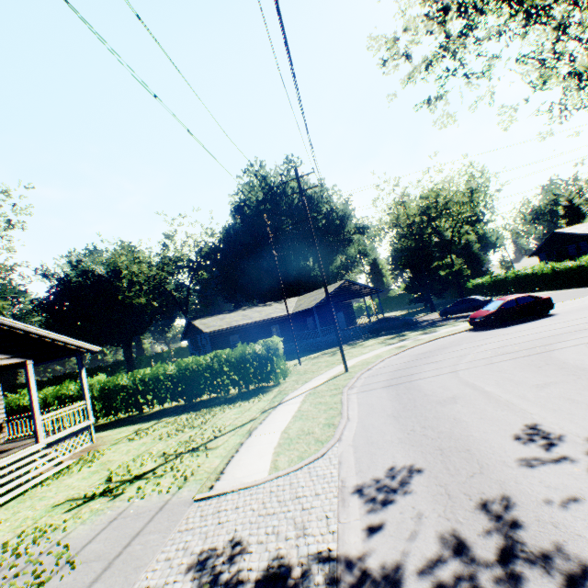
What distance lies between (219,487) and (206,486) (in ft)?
1.41

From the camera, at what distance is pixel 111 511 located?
23.6 feet

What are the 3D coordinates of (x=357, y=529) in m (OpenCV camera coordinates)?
(1.00, 3.70, 4.61)

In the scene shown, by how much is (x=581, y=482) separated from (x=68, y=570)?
884 cm

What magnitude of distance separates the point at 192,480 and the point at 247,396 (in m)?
8.71

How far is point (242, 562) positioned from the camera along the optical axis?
447cm

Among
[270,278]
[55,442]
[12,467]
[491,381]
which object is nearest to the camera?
[491,381]

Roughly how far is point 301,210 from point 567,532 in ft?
173

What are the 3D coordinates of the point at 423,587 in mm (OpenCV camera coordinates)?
(1528, 3475, 3480)

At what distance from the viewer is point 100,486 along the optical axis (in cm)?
885

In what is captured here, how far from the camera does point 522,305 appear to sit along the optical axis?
1895cm

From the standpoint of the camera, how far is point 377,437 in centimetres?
761

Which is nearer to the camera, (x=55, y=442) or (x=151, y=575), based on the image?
(x=151, y=575)

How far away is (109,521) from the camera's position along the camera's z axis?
673 cm

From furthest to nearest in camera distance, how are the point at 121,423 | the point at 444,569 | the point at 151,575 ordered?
the point at 121,423 → the point at 151,575 → the point at 444,569

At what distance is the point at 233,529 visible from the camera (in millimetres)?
5305

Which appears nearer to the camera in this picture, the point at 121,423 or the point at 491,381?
the point at 491,381

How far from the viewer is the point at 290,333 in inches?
1372

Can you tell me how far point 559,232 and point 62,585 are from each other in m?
49.2

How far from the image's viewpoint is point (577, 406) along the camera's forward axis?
22.2 feet

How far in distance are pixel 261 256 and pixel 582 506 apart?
46.1 meters

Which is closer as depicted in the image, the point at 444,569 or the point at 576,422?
the point at 444,569

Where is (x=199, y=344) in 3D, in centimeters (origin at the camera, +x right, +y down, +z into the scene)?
(-1070, 579, 3341)
